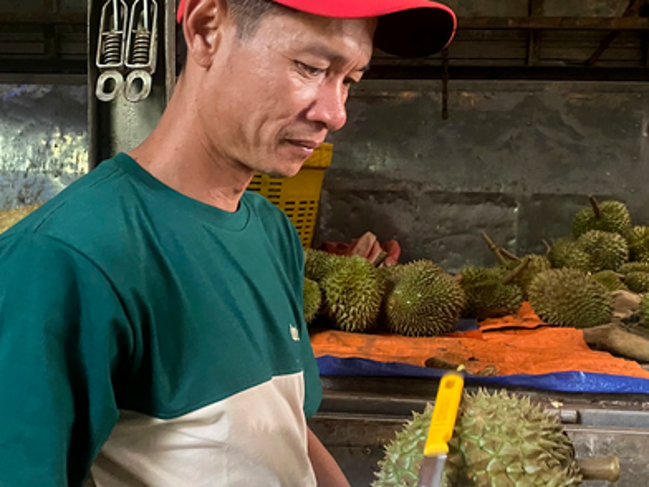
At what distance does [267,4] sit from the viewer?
1.17 m

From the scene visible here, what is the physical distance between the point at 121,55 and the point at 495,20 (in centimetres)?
411

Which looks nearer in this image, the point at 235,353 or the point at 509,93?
the point at 235,353

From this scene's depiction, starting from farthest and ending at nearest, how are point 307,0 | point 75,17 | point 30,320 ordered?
point 75,17, point 307,0, point 30,320

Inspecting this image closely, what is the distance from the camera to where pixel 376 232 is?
6587mm

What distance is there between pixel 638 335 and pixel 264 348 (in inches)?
91.3

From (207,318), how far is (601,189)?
5870 mm

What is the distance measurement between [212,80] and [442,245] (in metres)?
5.44

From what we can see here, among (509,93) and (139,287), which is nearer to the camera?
(139,287)

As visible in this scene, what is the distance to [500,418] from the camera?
143cm

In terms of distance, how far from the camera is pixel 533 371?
2455 mm

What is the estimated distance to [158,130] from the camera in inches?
51.9

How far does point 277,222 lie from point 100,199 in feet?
1.84

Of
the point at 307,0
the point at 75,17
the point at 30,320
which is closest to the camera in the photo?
the point at 30,320

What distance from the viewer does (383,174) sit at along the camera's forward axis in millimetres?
6477

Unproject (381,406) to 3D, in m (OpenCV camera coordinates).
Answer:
(0.18, 0.51, 2.18)

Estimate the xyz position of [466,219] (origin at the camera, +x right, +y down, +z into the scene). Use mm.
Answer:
(1300, -220, 6458)

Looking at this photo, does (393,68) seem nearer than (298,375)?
No

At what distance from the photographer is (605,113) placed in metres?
6.27

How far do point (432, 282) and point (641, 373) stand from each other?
0.97 m

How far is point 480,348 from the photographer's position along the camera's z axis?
282cm

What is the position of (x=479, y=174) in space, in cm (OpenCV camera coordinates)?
(141, -63, 643)

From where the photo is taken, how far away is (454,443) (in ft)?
4.47
